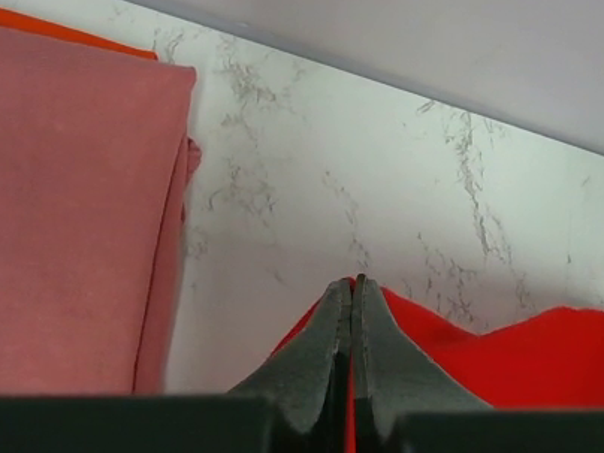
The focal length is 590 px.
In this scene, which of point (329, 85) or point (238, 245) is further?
point (329, 85)

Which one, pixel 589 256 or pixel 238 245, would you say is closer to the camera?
pixel 238 245

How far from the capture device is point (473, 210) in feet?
1.346

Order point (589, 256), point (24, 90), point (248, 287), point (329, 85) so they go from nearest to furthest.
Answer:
point (24, 90) → point (248, 287) → point (329, 85) → point (589, 256)

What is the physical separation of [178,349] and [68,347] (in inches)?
2.95

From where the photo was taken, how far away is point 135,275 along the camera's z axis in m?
0.287

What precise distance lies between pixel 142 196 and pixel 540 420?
0.276m

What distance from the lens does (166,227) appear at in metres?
0.302

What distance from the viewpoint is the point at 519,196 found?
42.4cm

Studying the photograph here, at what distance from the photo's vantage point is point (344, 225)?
0.379 meters

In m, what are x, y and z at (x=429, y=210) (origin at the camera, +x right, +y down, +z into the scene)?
(0.089, -0.011, 0.399)

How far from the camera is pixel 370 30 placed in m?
0.349

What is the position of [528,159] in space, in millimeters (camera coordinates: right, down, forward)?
(173, -51, 432)

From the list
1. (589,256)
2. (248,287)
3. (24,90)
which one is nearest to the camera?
(24,90)

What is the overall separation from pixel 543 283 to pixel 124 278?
296 millimetres

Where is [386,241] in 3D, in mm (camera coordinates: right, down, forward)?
(56, 10, 387)

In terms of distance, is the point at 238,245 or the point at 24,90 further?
the point at 238,245

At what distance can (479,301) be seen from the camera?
0.402m

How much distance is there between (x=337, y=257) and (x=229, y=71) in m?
0.135

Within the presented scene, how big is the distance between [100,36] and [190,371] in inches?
7.80

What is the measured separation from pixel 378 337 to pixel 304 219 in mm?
267

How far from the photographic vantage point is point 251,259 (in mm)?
357

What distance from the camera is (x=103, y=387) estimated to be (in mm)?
277
